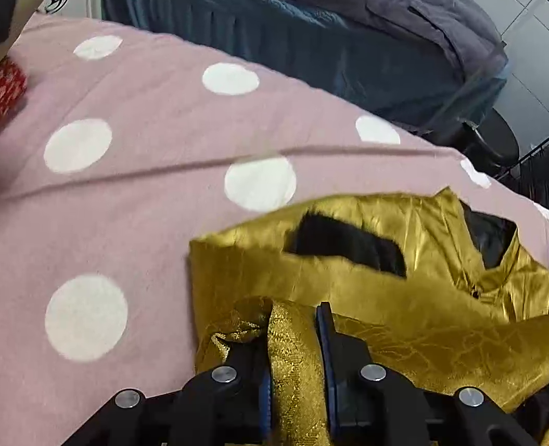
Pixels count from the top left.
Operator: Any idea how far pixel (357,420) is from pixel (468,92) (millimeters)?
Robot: roughly 909 mm
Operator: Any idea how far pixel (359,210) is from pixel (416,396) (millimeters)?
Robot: roughly 237 mm
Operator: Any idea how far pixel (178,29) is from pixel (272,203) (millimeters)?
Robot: roughly 1021 mm
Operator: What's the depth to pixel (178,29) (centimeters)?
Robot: roughly 97 cm
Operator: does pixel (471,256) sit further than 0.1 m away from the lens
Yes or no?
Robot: yes
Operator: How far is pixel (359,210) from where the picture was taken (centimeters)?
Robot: roughly 29 cm
